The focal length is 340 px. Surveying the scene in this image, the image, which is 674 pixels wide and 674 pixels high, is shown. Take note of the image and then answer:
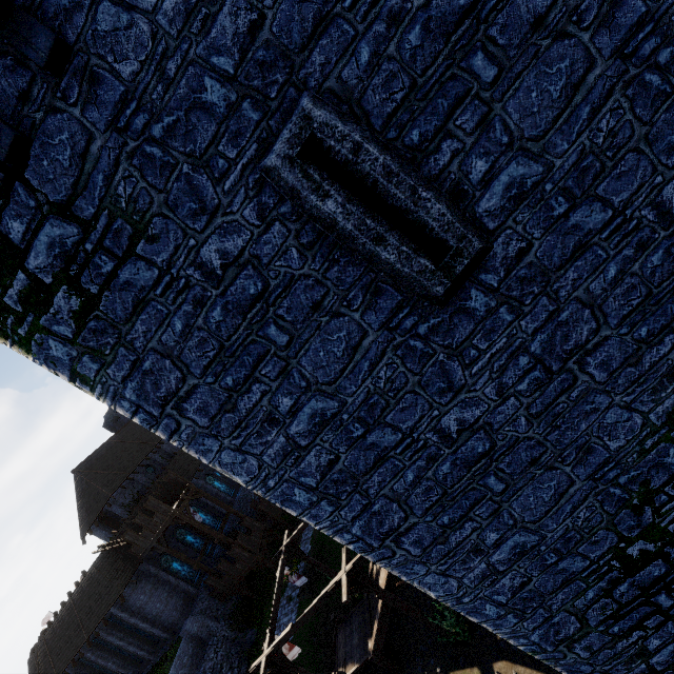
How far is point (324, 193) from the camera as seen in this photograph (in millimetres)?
3432

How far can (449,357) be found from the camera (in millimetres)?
4156

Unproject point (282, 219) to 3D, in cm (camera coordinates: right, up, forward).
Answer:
(-60, 130, 372)

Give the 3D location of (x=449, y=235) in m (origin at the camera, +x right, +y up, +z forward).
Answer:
(1.18, 1.07, 3.54)

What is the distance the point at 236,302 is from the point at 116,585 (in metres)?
34.9

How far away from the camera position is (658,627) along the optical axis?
5.38 meters

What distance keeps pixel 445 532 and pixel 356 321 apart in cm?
340

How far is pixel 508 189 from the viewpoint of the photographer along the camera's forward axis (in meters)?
3.63

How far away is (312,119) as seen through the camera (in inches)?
128

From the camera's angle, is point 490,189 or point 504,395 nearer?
point 490,189

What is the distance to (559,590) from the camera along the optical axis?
5172 millimetres

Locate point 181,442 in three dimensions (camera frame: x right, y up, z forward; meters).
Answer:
(-2.13, -1.45, 4.62)

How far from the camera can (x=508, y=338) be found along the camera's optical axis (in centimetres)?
409

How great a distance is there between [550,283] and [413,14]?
122 inches

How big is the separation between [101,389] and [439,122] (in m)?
5.08

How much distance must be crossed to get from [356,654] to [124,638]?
2326 centimetres

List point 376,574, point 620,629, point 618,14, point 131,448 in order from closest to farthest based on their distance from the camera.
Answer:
point 618,14 < point 620,629 < point 376,574 < point 131,448

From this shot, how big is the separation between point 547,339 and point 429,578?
3965 mm

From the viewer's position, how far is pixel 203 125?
11.4 ft

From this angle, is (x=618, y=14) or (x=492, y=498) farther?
(x=492, y=498)

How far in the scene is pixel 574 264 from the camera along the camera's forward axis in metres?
3.85

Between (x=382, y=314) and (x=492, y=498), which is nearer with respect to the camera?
(x=382, y=314)

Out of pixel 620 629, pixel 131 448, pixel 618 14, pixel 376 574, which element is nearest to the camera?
pixel 618 14
